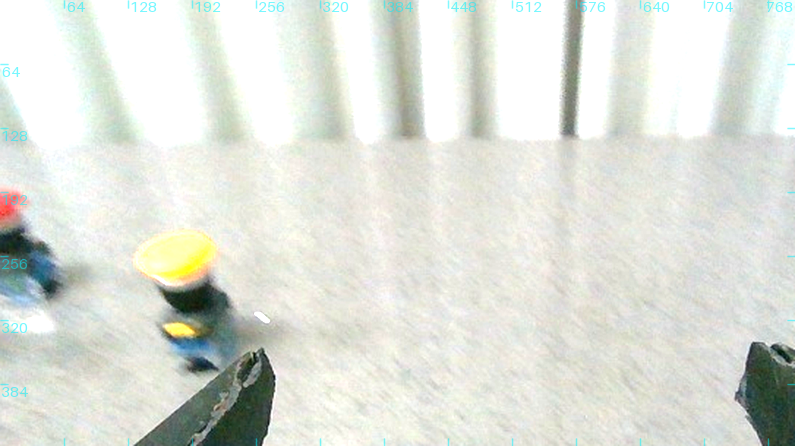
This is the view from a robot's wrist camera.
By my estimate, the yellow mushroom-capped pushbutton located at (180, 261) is 30 centimeters from the camera.
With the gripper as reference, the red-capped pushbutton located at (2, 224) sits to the left.
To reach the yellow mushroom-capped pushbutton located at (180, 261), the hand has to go left.
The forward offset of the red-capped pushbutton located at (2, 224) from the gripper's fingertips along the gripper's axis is 26 centimeters.
